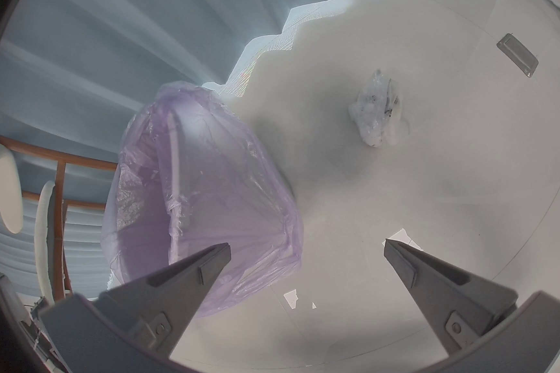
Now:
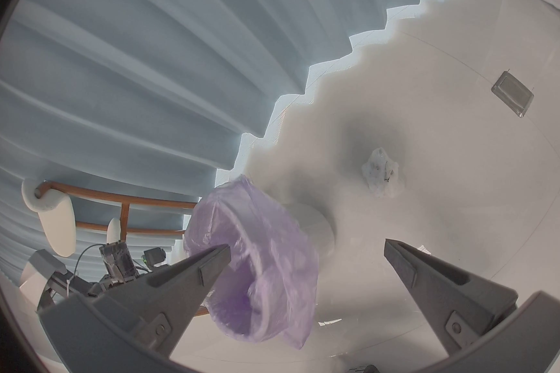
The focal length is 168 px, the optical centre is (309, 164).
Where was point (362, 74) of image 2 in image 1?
[353, 18]
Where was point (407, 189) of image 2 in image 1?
[411, 140]
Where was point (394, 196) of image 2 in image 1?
[396, 146]
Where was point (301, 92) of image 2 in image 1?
[278, 32]
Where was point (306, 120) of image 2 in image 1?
[281, 65]
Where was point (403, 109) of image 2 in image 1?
[402, 50]
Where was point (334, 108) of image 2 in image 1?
[316, 49]
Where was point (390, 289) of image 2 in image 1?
[390, 282]
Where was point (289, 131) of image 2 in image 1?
[259, 78]
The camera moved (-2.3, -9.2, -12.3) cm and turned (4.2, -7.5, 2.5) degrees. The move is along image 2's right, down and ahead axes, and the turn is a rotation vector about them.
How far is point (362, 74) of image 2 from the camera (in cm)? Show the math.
In image 1: (353, 18)
Lens distortion: too large to triangulate
Estimated depth ≈ 51.3 cm
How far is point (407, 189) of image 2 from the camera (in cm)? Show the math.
In image 1: (411, 140)
Lens distortion: too large to triangulate
Estimated depth ≈ 36.8 cm
